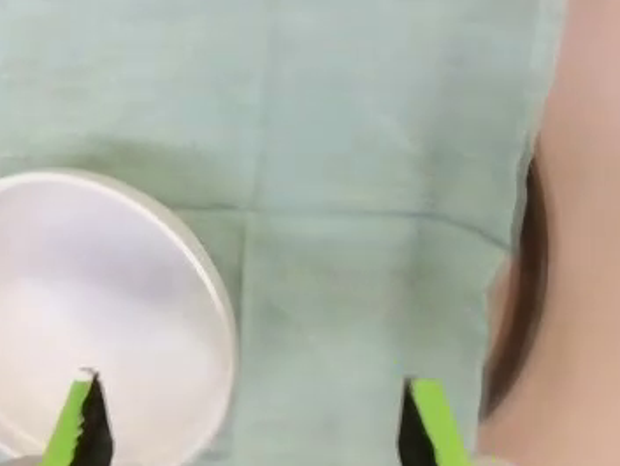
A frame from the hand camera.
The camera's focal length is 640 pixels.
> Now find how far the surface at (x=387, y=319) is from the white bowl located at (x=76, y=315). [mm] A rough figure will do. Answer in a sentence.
Going straight from the white bowl located at (x=76, y=315) to the surface at (x=387, y=319) covers 118mm.
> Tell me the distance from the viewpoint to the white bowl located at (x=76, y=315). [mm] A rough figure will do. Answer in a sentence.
The white bowl located at (x=76, y=315) has a depth from the camera of 230mm.
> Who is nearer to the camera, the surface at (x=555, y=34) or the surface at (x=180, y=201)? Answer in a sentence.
Out of the surface at (x=555, y=34) and the surface at (x=180, y=201), closest to the camera is the surface at (x=555, y=34).
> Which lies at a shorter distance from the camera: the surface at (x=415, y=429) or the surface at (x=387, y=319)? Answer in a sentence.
Weighing the surface at (x=415, y=429) against the surface at (x=387, y=319) for camera distance, the nearer is the surface at (x=415, y=429).
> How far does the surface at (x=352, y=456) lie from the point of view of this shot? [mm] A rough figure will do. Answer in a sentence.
The distance from the camera to the surface at (x=352, y=456) is 261mm.
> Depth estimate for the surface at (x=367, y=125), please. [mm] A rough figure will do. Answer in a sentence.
Looking through the camera, the surface at (x=367, y=125) is about 219mm away.
